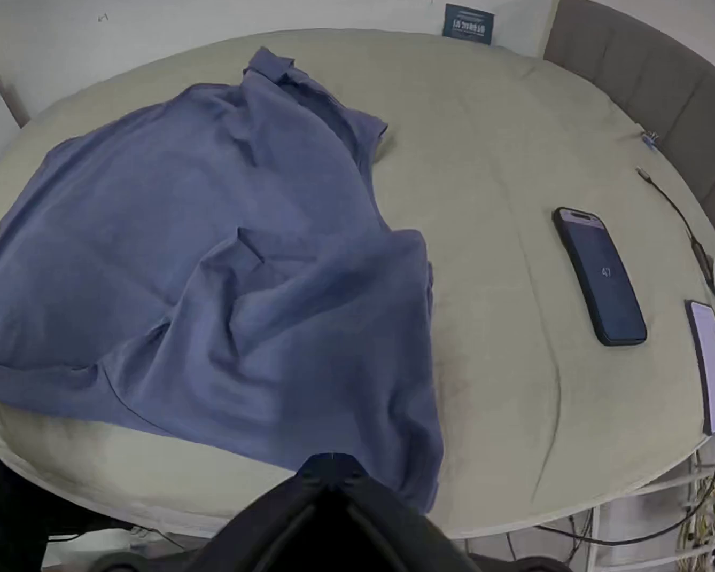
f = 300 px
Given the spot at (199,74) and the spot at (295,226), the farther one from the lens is the spot at (199,74).
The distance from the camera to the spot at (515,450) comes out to 0.160 metres.
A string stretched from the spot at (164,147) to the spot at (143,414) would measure 0.318 metres.
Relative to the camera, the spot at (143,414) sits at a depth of 0.147 metres.
